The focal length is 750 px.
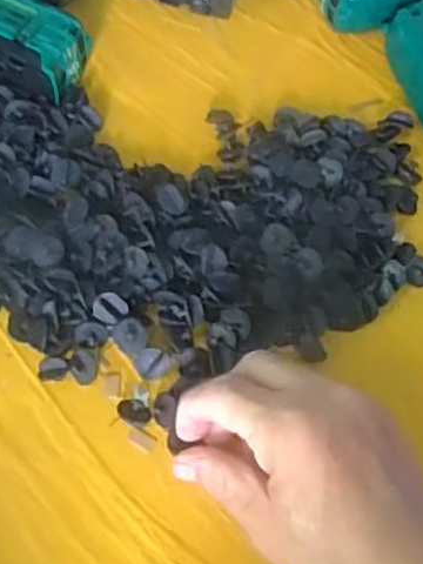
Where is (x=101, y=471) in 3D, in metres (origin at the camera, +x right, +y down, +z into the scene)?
(-0.055, 0.094, 0.377)

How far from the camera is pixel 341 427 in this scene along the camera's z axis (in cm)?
31.1

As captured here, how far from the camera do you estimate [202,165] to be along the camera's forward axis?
17.66 inches

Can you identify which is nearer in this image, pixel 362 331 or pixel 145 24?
pixel 362 331

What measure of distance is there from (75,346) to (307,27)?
0.918ft

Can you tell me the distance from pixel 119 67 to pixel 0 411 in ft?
0.79

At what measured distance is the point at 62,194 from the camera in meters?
0.43

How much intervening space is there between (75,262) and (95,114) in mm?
111

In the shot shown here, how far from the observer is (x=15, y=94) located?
1.527ft

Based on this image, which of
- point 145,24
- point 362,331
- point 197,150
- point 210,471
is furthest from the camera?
point 145,24

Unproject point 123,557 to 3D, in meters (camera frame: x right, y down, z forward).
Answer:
(-0.041, 0.129, 0.360)

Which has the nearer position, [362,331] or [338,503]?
[338,503]

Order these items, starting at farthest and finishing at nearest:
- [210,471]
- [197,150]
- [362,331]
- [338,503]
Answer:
[197,150]
[362,331]
[210,471]
[338,503]

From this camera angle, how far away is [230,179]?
44.5 centimetres

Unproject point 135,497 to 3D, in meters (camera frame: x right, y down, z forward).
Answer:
(-0.037, 0.105, 0.373)

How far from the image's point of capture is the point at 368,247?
42.1cm

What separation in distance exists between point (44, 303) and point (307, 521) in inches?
7.07

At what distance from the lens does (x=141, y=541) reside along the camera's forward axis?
1.193ft

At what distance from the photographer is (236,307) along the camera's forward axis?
40.3 centimetres

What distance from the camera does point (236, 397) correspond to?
0.33 m

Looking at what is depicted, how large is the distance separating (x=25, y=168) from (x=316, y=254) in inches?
7.00

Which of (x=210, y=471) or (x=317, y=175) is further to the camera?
(x=317, y=175)

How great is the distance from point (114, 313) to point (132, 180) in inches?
3.46
